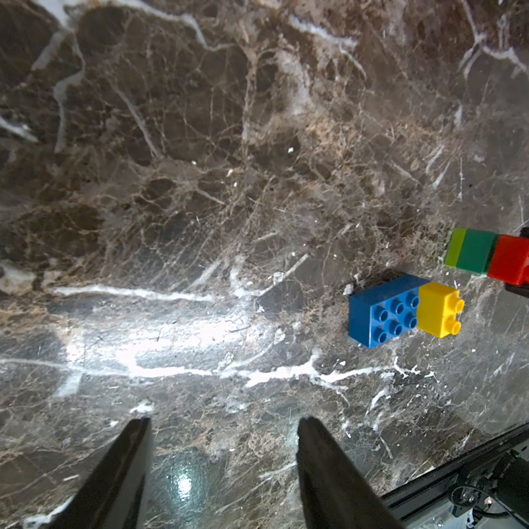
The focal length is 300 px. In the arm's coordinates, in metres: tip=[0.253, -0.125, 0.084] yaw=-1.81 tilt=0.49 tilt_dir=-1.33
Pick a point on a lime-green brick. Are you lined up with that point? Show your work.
Lime-green brick: at (457, 237)
Where the gripper would land: (165, 331)
Error right in the image ≈ 0.252 m
Error up in the image ≈ 0.030 m
Image right, in the arm's axes = (cos(yaw), sin(yaw)) = (cos(-1.81), sin(-1.81)) = (-0.237, -0.972)
Image up, in the arm's axes = (-sin(yaw), cos(yaw)) = (0.972, -0.237)
Move = error right * image right + error up * image up = 0.252 * (-0.237, -0.972) + 0.030 * (0.972, -0.237) = (-0.031, -0.252) m
New position = tip + move = (0.253, -0.125) + (-0.031, -0.252) = (0.222, -0.377) m
Length of the move = sqrt((-0.031)^2 + (-0.252)^2) = 0.254 m
Lined up (within 0.02 m)? 0.254 >= 0.02, so no
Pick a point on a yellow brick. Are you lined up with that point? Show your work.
Yellow brick: at (443, 303)
Where the gripper would land: (165, 331)
Error right in the image ≈ 0.184 m
Error up in the image ≈ -0.003 m
Image right, in the arm's axes = (cos(yaw), sin(yaw)) = (cos(-1.81), sin(-1.81)) = (-0.237, -0.972)
Image up, in the arm's axes = (-sin(yaw), cos(yaw)) = (0.972, -0.237)
Move = error right * image right + error up * image up = 0.184 * (-0.237, -0.972) + (-0.003) * (0.972, -0.237) = (-0.047, -0.178) m
New position = tip + move = (0.253, -0.125) + (-0.047, -0.178) = (0.206, -0.303) m
Length of the move = sqrt((-0.047)^2 + (-0.178)^2) = 0.184 m
Lined up (within 0.02 m)? 0.184 >= 0.02, so no
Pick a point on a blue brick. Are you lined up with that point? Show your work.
Blue brick: at (384, 307)
Where the gripper would land: (165, 331)
Error right in the image ≈ 0.150 m
Error up in the image ≈ -0.007 m, ignoring height (the point only appears above the landing spot because of the viewpoint)
Image right, in the arm's axes = (cos(yaw), sin(yaw)) = (cos(-1.81), sin(-1.81)) = (-0.237, -0.972)
Image up, in the arm's axes = (-sin(yaw), cos(yaw)) = (0.972, -0.237)
Move = error right * image right + error up * image up = 0.150 * (-0.237, -0.972) + (-0.007) * (0.972, -0.237) = (-0.042, -0.144) m
New position = tip + move = (0.253, -0.125) + (-0.042, -0.144) = (0.211, -0.269) m
Length of the move = sqrt((-0.042)^2 + (-0.144)^2) = 0.150 m
Lined up (within 0.02 m)? 0.150 >= 0.02, so no
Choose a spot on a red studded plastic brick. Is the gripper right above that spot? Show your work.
Red studded plastic brick: at (522, 259)
Where the gripper would land: (165, 331)
Error right in the image ≈ 0.246 m
Error up in the image ≈ 0.022 m
Image right, in the arm's axes = (cos(yaw), sin(yaw)) = (cos(-1.81), sin(-1.81)) = (-0.237, -0.972)
Image up, in the arm's axes = (-sin(yaw), cos(yaw)) = (0.972, -0.237)
Move = error right * image right + error up * image up = 0.246 * (-0.237, -0.972) + 0.022 * (0.972, -0.237) = (-0.037, -0.244) m
New position = tip + move = (0.253, -0.125) + (-0.037, -0.244) = (0.216, -0.369) m
Length of the move = sqrt((-0.037)^2 + (-0.244)^2) = 0.247 m
Lined up (within 0.02 m)? 0.247 >= 0.02, so no
